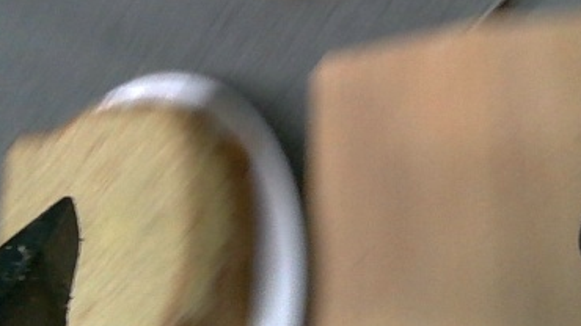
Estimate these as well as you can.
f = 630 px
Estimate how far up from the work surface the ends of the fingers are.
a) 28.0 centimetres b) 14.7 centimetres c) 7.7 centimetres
b
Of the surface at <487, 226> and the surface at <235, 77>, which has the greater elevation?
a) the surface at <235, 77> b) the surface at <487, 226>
b
